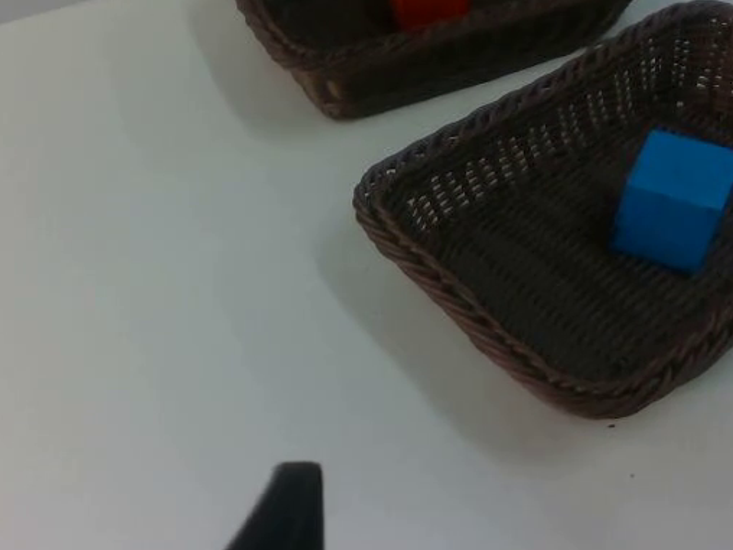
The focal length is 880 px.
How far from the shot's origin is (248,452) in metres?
0.445

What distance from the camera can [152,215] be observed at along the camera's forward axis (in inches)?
21.93

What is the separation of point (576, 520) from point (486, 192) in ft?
0.653

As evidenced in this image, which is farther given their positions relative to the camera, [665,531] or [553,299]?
[553,299]

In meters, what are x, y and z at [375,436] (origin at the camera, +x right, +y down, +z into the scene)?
(0.005, 0.082, 0.449)

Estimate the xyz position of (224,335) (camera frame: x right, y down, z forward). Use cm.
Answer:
(-8.0, 3.4, 49.3)

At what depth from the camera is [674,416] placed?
1.483ft

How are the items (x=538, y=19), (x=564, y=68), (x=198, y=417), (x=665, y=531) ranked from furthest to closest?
(x=538, y=19) → (x=564, y=68) → (x=198, y=417) → (x=665, y=531)

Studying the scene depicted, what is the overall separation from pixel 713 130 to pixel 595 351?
197 mm

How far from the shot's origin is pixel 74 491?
1.426 feet

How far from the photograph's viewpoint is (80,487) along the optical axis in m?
0.436

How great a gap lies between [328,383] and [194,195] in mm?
172

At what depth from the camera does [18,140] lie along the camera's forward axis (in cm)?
60.9

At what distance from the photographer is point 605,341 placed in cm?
46.7

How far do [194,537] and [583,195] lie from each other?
0.298m

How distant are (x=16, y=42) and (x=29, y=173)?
155 millimetres

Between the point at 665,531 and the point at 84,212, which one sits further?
the point at 84,212

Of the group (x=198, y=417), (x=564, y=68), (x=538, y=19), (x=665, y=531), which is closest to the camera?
(x=665, y=531)

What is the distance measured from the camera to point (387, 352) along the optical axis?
19.01 inches

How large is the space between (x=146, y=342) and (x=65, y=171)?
16.3cm

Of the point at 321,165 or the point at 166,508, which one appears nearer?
the point at 166,508

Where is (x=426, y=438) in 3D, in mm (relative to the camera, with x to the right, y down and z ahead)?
(30, 82, 448)

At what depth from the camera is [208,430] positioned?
0.454m
